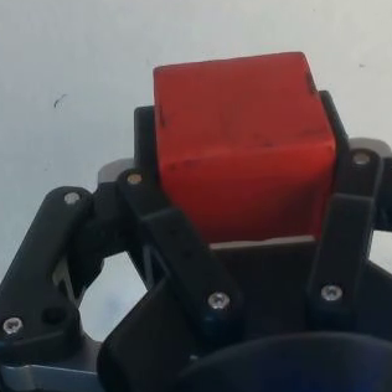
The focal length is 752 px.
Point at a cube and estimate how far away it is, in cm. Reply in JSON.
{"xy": [242, 148], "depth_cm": 17.7}
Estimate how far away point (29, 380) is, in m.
0.154
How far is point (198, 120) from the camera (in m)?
0.187
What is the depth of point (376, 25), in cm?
52.9
